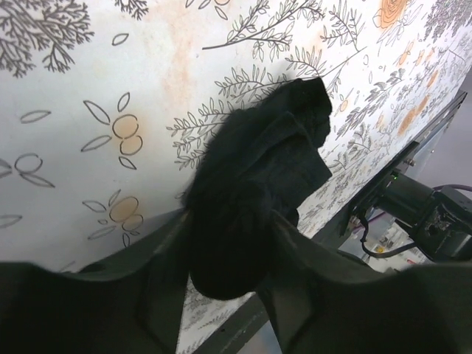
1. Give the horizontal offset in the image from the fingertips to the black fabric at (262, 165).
Right: 1.7 cm
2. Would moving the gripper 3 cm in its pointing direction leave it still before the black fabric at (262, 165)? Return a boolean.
False
